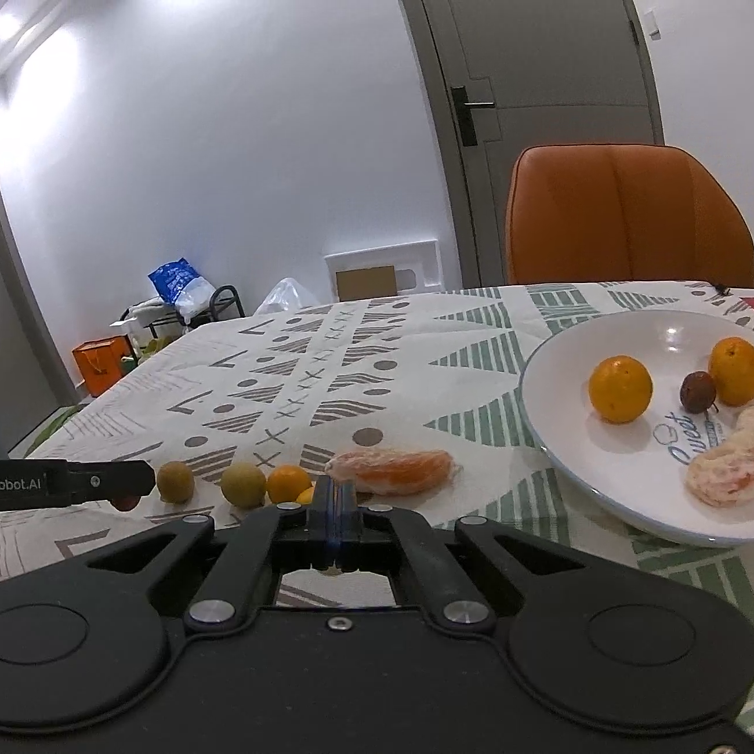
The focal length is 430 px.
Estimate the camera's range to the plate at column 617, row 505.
~13.4 centimeters
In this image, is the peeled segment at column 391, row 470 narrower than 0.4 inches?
no
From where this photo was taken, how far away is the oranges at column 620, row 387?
~20.1 centimeters
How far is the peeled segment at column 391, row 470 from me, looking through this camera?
~21.6 centimeters
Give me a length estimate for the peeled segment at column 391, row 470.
~6.9 centimeters
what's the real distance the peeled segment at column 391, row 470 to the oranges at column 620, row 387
~13.4 centimeters
